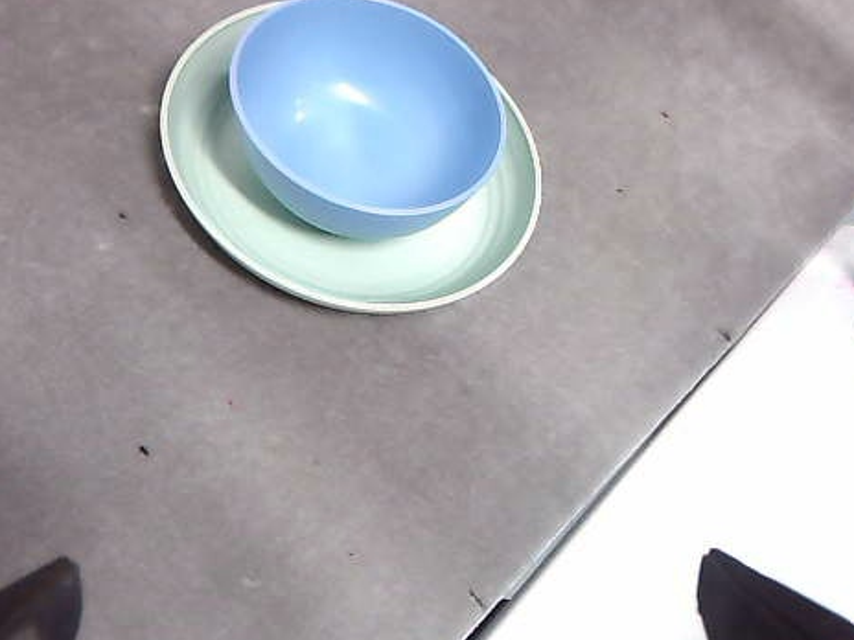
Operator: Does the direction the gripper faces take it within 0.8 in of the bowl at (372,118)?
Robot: no
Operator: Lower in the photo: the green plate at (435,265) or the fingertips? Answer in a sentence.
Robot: The fingertips are lower in the photo.
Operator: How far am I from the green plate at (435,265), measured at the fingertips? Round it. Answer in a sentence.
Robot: The gap from the gripper tips to the green plate is around 13 in.
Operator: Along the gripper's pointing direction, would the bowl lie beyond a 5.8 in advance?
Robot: yes
